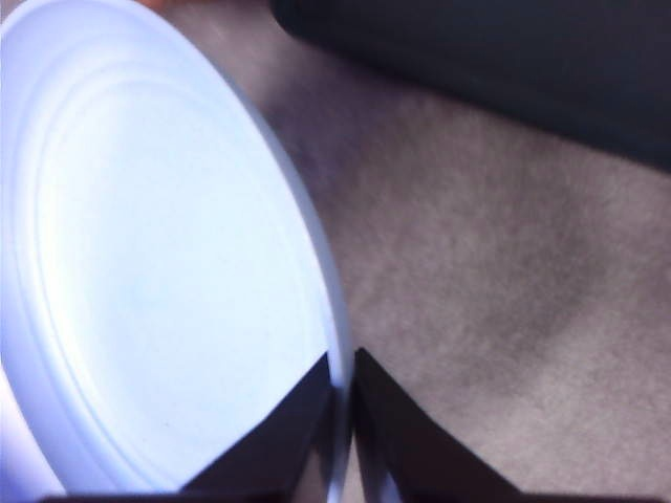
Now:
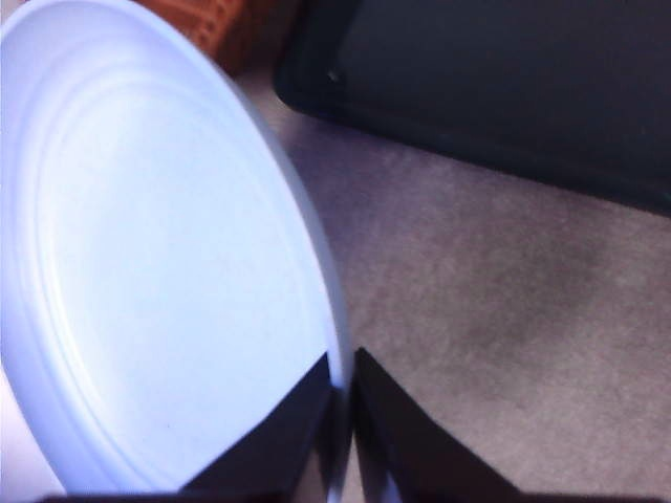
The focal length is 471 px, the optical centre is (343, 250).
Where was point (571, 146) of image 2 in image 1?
[633, 103]
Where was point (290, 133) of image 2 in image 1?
[292, 69]
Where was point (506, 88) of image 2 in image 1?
[558, 23]
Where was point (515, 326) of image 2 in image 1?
[541, 316]
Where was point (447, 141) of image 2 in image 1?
[478, 90]
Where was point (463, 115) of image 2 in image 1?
[501, 57]
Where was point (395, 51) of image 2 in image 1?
out of view
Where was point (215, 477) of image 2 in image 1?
on the gripper
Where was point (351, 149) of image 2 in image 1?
[362, 93]
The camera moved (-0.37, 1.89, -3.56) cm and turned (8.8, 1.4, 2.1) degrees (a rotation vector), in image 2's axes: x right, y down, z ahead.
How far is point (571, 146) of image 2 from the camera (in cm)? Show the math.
Same point in image 1: (633, 103)
Lens distortion: small
Corrected for the turn = (633, 103) rotated by (-8.8, -1.4, -2.1) degrees = (603, 171)
Shift in x = 603 − 571 = 32 px
Pixels from centre = 603 − 343 = 260 px
Depth = (focal length × move right − pixels from centre × move ahead) / shift = (471 × (-0.37) − 260 × (-3.56)) / 32 = (-174.27 − (-925.6)) / 32 = 751.33 / 32 = 23.5 cm
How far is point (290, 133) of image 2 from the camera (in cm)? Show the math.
Same point in image 1: (292, 69)
Lens distortion: small
Corrected for the turn = (292, 69) rotated by (-8.8, -1.4, -2.1) degrees = (278, 150)
Shift in y = 150 − 133 = 17 px
Pixels from centre = 150 − 250 = -100 px
Depth = (focal length × move down − pixels from centre × move ahead) / shift = (471 × 1.89 − (-100) × (-3.56)) / 17 = (890.19 − 356) / 17 = 534.19 / 17 = 31.4 cm
